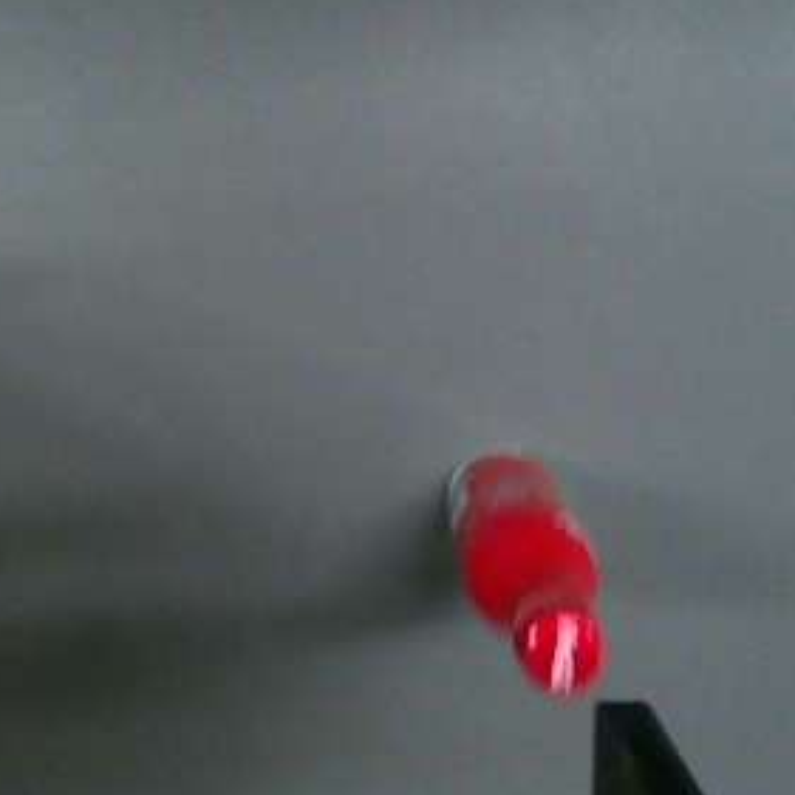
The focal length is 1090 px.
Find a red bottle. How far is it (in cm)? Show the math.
Position in the image: (527, 553)
Opposite edges: (475, 606), (586, 537)
Size in the image = sqrt((586 - 475)**2 + (606 - 537)**2) = 131 px
Physical size ~ 5.1 cm
Depth = focal length * physical size / size in the image = 1090 * 5.1 / 131 = 42.4 cm
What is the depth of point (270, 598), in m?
0.56
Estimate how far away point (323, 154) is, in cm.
52.3
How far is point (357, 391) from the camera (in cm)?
53.9
